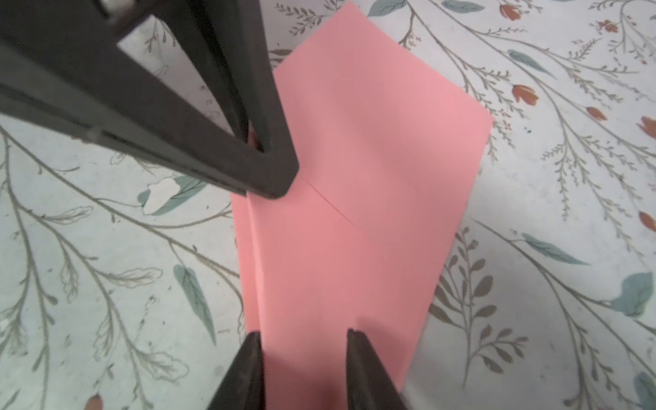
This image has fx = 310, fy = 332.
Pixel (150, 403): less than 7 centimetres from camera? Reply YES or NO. NO
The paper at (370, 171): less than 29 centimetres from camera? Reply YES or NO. YES
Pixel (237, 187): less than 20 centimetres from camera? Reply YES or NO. YES
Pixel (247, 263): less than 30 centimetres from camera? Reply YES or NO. YES
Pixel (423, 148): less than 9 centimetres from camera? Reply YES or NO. NO
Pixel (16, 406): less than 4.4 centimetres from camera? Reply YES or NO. NO
